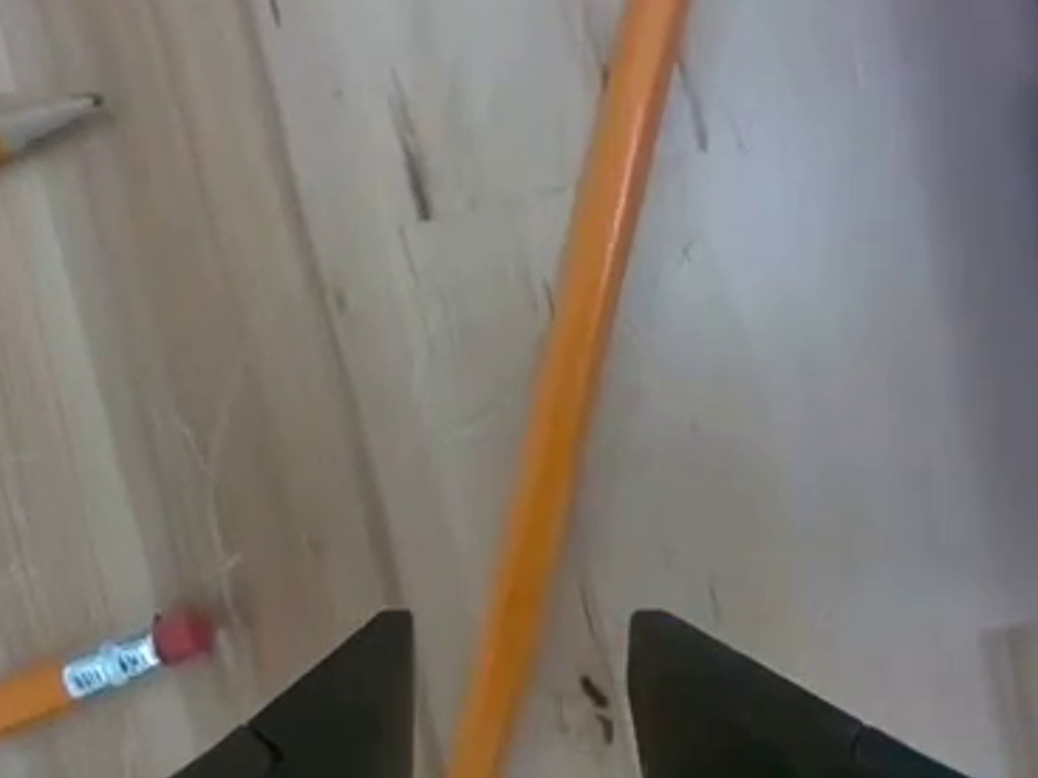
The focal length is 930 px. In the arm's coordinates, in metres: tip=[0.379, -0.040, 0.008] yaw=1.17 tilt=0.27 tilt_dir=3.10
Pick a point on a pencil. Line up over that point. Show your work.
Pencil: pixel (552, 510)
Going straight down, the gripper lands at: (528, 610)
Error right in the picture ≈ 0.003 m
Error up in the picture ≈ 0.013 m
Picture right, in the arm's axes = (cos(yaw), sin(yaw)) = (cos(1.17), sin(1.17)) = (0.390, 0.921)
Picture up, in the arm's axes = (-sin(yaw), cos(yaw)) = (-0.921, 0.390)
Move = error right · picture right + error up · picture up = 0.003 · (0.390, 0.921) + 0.013 · (-0.921, 0.390) = (-0.011, 0.008) m
Goal = tip + move = (0.379, -0.040) + (-0.011, 0.008) = (0.368, -0.032) m
Length of the move = √((-0.011)² + 0.008²) = 0.014 m
Lined up before the move (within 0.02 m)? 0.014 < 0.02, so yes
